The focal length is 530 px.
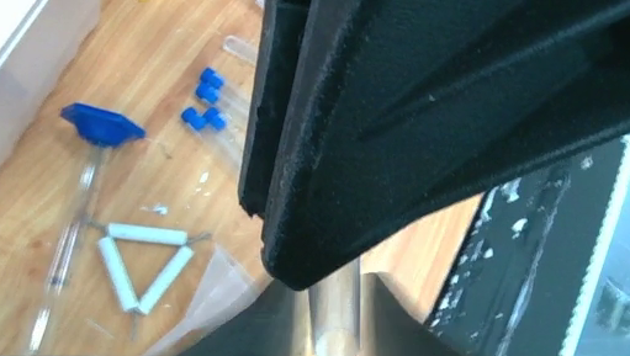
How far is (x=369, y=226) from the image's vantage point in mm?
96

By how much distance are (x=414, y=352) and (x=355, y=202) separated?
0.087 ft

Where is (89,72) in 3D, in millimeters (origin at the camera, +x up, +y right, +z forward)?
(81, -173, 419)

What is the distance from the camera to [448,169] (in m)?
0.095

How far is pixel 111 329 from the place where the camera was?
1.196 ft

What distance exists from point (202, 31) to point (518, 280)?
34.5 cm

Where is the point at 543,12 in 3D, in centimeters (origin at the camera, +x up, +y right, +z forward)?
(2.4, 3.3, 7.7)

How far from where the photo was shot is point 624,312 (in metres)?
0.474

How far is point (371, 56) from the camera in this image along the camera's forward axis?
73 mm

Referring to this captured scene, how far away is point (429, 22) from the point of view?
74 mm

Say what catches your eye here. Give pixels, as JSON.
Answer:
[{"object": "clear tube", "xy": [334, 329]}]

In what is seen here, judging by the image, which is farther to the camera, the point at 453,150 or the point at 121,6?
the point at 121,6

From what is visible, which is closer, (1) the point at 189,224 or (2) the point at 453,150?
(2) the point at 453,150

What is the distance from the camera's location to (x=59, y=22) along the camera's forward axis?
34.2 centimetres

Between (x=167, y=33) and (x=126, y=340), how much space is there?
24.3 cm

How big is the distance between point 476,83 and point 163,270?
0.336m

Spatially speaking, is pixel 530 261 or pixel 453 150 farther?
pixel 530 261

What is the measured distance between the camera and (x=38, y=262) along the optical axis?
1.202 ft
